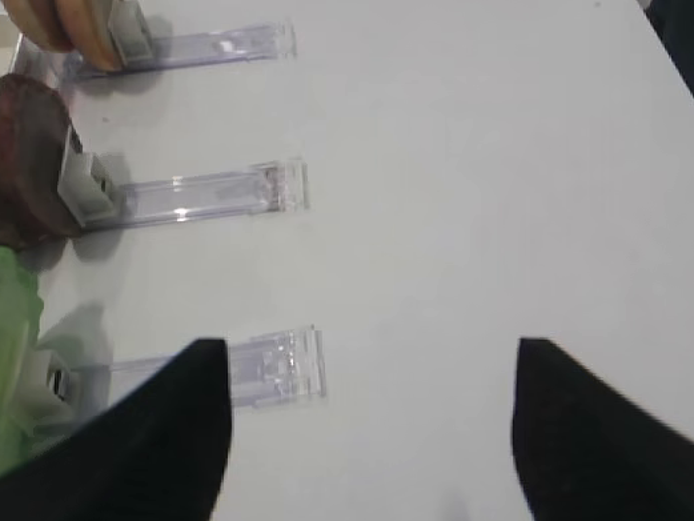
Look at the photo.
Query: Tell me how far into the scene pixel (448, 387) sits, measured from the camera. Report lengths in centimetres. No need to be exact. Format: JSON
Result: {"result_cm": 34}
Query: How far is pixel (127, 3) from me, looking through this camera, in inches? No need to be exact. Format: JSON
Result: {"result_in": 19}
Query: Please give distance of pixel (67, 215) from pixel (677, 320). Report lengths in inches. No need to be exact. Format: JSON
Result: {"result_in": 14}
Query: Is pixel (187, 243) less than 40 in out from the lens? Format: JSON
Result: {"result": true}
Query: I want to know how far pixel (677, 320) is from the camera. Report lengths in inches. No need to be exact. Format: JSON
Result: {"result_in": 14}
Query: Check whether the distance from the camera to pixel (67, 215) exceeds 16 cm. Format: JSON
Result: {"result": true}
